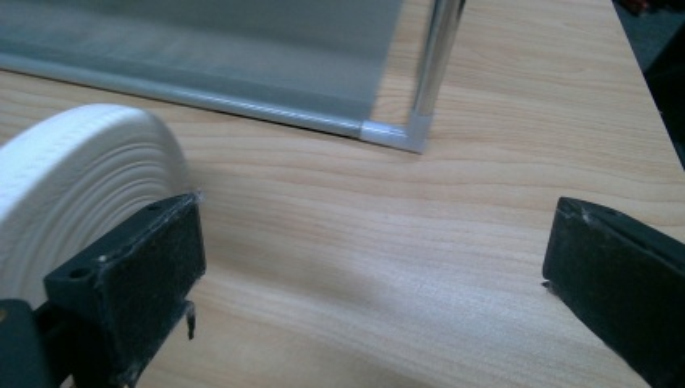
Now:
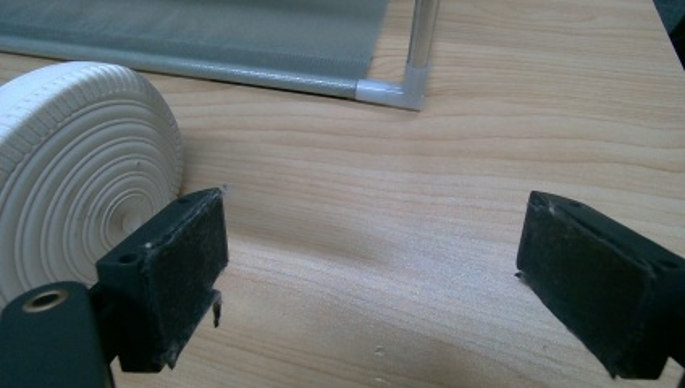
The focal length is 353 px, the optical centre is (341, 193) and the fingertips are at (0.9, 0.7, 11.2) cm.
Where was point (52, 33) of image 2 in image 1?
[54, 53]
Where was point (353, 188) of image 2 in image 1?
[355, 230]
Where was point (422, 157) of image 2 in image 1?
[424, 201]
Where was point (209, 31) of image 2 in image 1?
[214, 61]
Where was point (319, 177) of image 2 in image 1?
[322, 216]
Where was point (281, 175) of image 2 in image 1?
[285, 213]
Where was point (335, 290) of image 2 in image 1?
[337, 335]
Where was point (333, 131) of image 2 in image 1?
[337, 170]
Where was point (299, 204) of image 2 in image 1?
[302, 244]
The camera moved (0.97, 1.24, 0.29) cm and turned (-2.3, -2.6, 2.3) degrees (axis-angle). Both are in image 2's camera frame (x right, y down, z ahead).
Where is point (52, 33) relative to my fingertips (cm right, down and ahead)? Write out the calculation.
Same point in image 1: (54, 53)
Lens distortion: small
Without the rotation = (54, 53) rotated by (2.3, 2.6, -2.3) degrees = (70, 53)
Parallax in y = 53 − 33 = 20 px
Pixels from centre = 53 − 193 = -140 px
Depth = (focal length × move down − pixels from centre × move ahead) / parallax = (353 × 1.24 − (-140) × 0.29) / 20 = (437.72 − (-40.6)) / 20 = 478.32 / 20 = 23.9 cm
Right of the camera ≈ -19.8 cm
Down from the camera ≈ -11.0 cm
From the fingertips = (right, down, depth) − fingertips = (-19.8, -11.0, 23.9) − (0.9, 0.7, 11.2) = (-20.7, -11.7, 12.7) cm
Between the fingers? no
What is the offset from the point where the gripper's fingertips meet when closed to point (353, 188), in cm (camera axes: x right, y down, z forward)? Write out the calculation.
Same point in image 1: (355, 230)
Lens distortion: small
Without the rotation = (355, 230) rotated by (2.3, 2.6, -2.3) degrees = (372, 215)
Parallax in y = 215 − 188 = 27 px
Pixels from centre = 215 − 193 = 22 px
Depth = (focal length × move down − pixels from centre × move ahead) / parallax = (353 × 1.24 − 22 × 0.29) / 27 = (437.72 − 6.38) / 27 = 431.34 / 27 = 16.0 cm
Right of the camera = (x − centre x) × depth / focal length = (353 − 341) × 16.0 / 353 = 0.5 cm
Down from the camera = (y − centre y) × depth / focal length = (188 − 193) × 16.0 / 353 = -0.2 cm
From the fingertips = (right, down, depth) − fingertips = (0.5, -0.2, 16.0) − (0.9, 0.7, 11.2) = (-0.4, -0.9, 4.8) cm
Between the fingers? no
